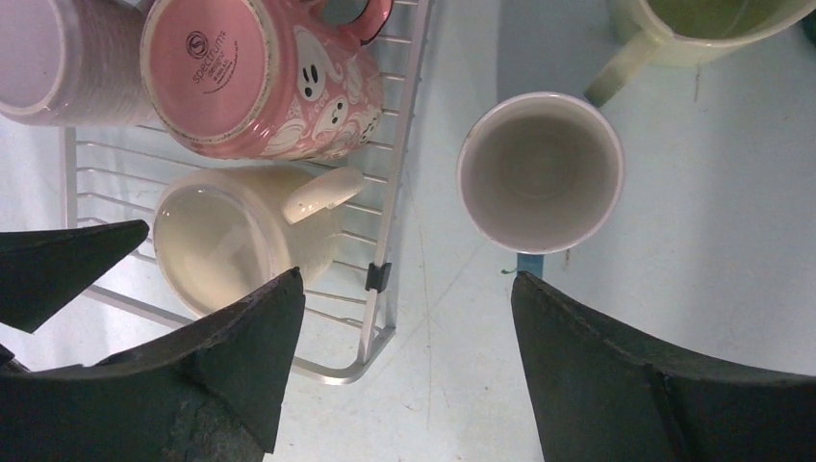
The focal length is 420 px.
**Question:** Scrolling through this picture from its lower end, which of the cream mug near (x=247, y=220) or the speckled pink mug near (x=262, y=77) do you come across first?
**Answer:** the cream mug

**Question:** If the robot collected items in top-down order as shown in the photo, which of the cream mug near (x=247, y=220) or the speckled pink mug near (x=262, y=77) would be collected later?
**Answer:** the cream mug

